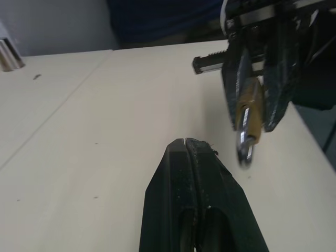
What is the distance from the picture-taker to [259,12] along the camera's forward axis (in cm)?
12.4

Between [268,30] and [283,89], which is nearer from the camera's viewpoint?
[283,89]

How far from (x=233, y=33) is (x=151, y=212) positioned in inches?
5.04

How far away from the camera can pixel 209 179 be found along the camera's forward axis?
0.065m

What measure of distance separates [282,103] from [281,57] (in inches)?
1.13

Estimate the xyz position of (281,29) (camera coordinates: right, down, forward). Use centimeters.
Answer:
(6.7, -5.8, 12.1)

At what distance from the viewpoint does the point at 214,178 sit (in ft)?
0.216

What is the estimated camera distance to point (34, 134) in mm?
315

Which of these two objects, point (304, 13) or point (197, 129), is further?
point (197, 129)

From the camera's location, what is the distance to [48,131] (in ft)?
1.034

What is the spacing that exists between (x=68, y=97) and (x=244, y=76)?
367 millimetres

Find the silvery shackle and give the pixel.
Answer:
(244, 150)

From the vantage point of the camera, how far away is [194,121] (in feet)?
0.944

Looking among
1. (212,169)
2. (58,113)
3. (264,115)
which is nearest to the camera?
(212,169)

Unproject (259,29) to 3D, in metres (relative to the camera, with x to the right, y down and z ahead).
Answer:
(0.059, -0.062, 0.132)

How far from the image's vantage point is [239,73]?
0.115m

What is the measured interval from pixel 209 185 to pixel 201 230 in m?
0.013

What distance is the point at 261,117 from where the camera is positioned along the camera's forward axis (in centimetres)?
9.7
